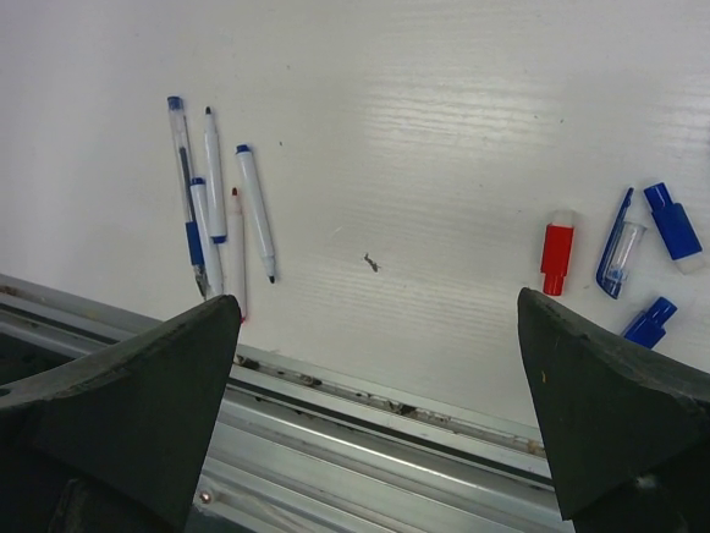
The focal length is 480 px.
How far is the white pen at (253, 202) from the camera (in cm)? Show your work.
True span ≈ 8.8 cm
Endpoints: (241, 144), (271, 283)
Apparent span = sqrt((271 - 241)^2 + (283 - 144)^2) = 142 px
Distance from the camera = focal length * true span / apparent span = 480 * 8.8 / 142 = 29.7 cm
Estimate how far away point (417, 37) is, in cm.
25.1
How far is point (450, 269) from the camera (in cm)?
25.7
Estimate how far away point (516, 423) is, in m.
0.25
